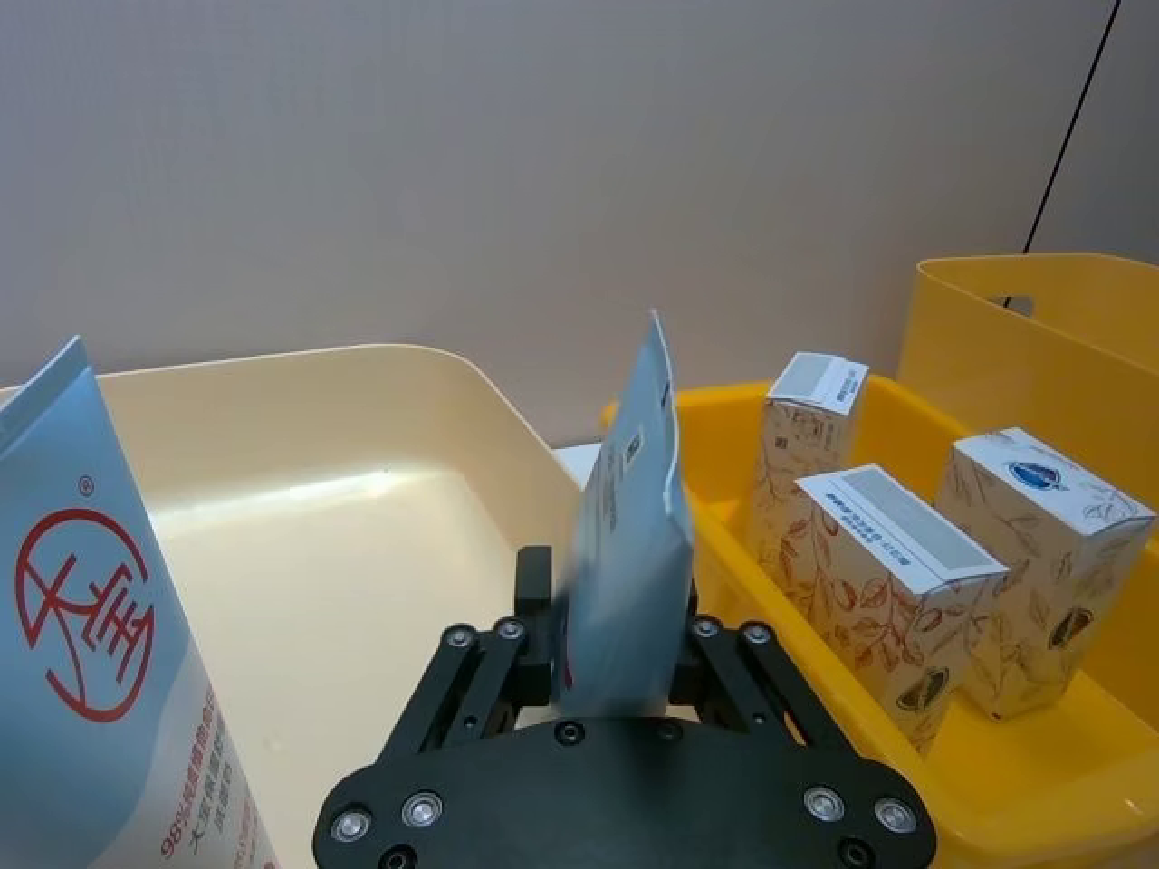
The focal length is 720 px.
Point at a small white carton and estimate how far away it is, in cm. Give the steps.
Position in the image: (891, 583)
Edges: (807, 478), (968, 667)
Size in the image = sqrt((968 - 807)^2 + (667 - 478)^2) = 248 px
True size: about 7.9 cm
Depth = focal length * true size / size in the image = 720 * 7.9 / 248 = 22.9 cm
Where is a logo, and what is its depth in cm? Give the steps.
Position in the image: (82, 574)
Edges: (70, 509), (101, 720)
Size in the image = sqrt((101 - 70)^2 + (720 - 509)^2) = 213 px
True size: about 3.7 cm
Depth = focal length * true size / size in the image = 720 * 3.7 / 213 = 12.5 cm
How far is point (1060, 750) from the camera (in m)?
0.277
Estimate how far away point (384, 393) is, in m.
0.385
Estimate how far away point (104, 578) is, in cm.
13.0
